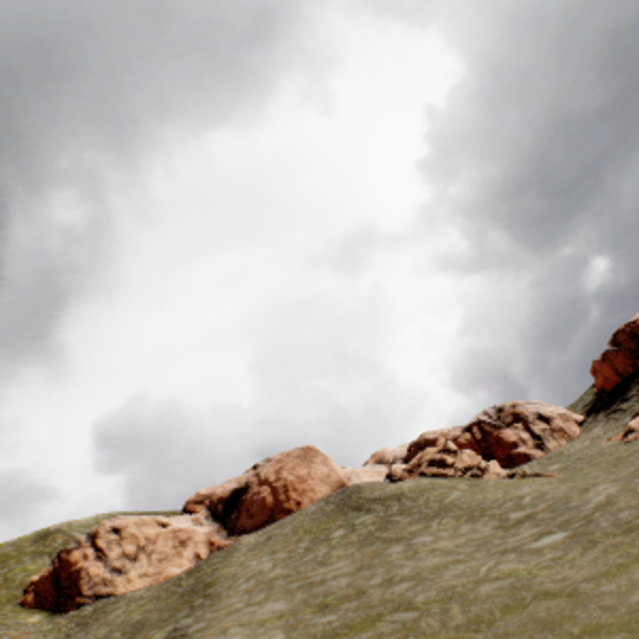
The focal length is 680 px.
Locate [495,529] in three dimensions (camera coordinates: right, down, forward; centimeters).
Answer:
(681, 817, 2475)

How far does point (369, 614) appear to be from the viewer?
19.0m

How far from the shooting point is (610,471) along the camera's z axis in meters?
26.9

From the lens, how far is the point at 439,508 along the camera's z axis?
3030 centimetres

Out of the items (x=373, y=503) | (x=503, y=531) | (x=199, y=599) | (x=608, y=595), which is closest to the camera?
(x=608, y=595)

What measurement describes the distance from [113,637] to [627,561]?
25.1m

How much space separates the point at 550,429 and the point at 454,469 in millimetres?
10688

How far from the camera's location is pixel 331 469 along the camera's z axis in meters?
50.2

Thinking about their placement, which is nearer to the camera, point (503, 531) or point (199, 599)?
point (503, 531)

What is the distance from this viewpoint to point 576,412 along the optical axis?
175 ft

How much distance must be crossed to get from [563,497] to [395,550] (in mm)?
6978

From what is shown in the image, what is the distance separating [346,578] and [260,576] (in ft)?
22.7

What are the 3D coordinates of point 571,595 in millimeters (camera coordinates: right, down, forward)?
(5884, 6454, 14554)

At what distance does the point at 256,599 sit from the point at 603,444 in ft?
71.0

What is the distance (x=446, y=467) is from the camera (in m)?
38.6

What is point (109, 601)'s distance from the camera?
43.1m

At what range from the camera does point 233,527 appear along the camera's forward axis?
1967 inches

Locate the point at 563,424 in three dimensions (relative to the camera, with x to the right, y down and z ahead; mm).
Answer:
(17236, 7584, 45532)

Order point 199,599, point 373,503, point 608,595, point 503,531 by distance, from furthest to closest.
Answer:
point 373,503 → point 199,599 → point 503,531 → point 608,595

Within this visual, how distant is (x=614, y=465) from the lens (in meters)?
27.8

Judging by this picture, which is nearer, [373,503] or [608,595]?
[608,595]

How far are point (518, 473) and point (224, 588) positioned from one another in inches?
617
